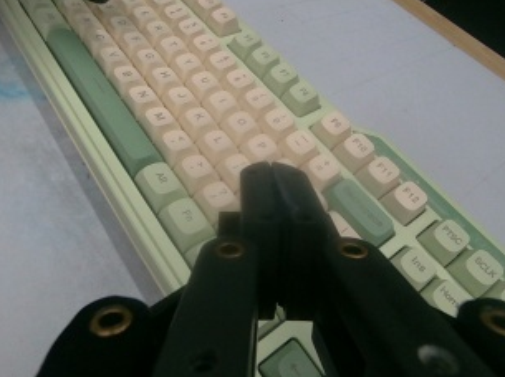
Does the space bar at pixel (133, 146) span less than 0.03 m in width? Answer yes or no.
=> yes
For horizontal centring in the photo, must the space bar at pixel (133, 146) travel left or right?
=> right
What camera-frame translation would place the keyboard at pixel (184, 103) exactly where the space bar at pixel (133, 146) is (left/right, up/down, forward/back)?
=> 0.022 m left, then 0.026 m down, then 0.022 m back
